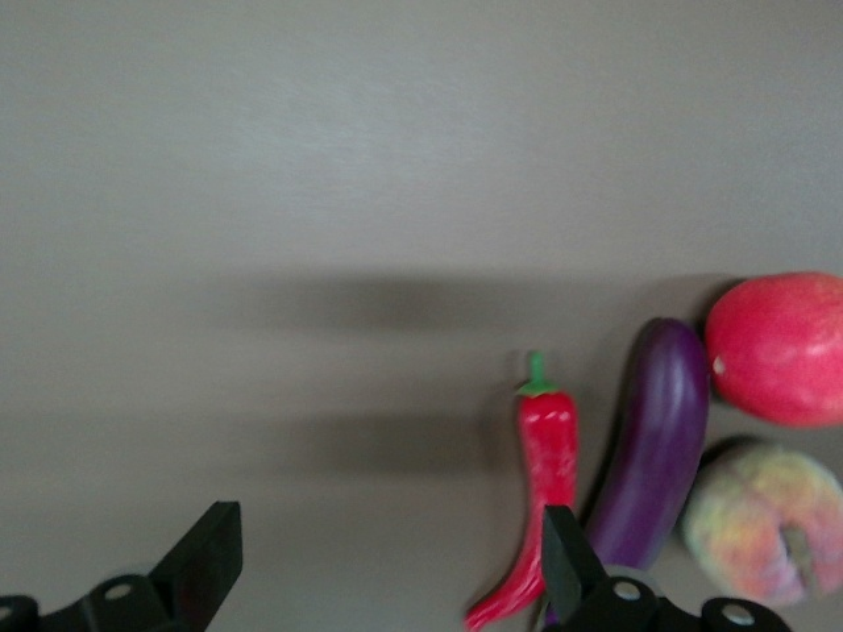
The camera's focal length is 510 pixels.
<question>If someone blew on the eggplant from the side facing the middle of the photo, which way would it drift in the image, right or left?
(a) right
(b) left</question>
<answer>(a) right</answer>
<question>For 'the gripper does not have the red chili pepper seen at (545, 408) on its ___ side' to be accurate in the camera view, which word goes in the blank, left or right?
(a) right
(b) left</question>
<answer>(b) left</answer>
